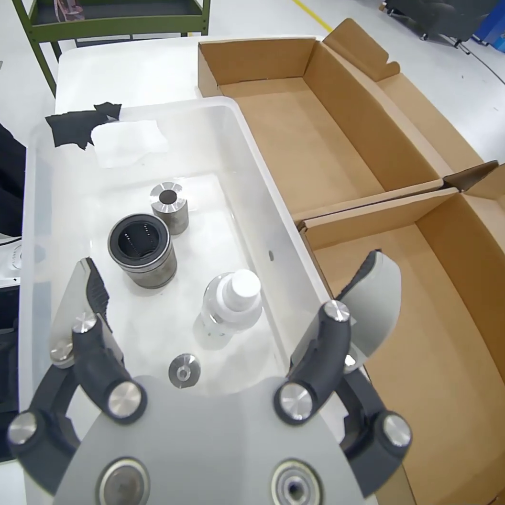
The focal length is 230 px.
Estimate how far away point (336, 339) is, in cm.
7.4
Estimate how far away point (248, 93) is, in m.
0.385
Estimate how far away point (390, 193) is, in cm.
23.2
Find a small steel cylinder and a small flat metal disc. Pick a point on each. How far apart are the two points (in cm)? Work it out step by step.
Small steel cylinder: at (170, 206), depth ≈ 22.9 cm
Small flat metal disc: at (184, 370), depth ≈ 17.4 cm
Offset across the image ≈ 13.6 cm
Depth offset = 22.9 − 17.4 = 5.5 cm
Straight-line distance = √(offset across the image² + depth offset²) = √(13.6² + 5.5²) = 14.7 cm
